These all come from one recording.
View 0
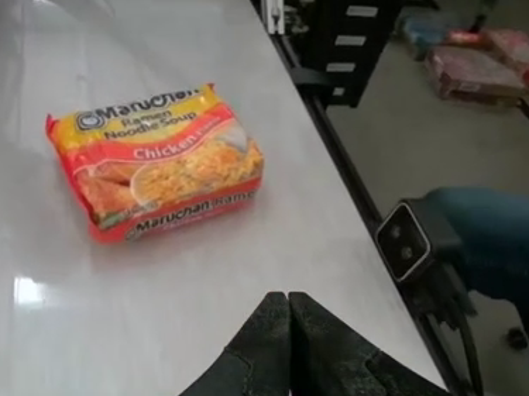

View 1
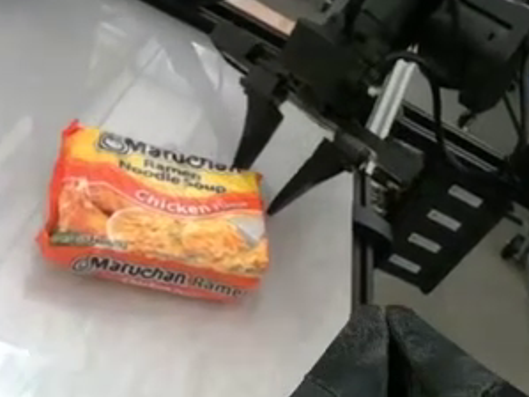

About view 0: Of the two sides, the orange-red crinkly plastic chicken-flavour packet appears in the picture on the left.
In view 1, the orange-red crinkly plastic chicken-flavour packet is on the left.
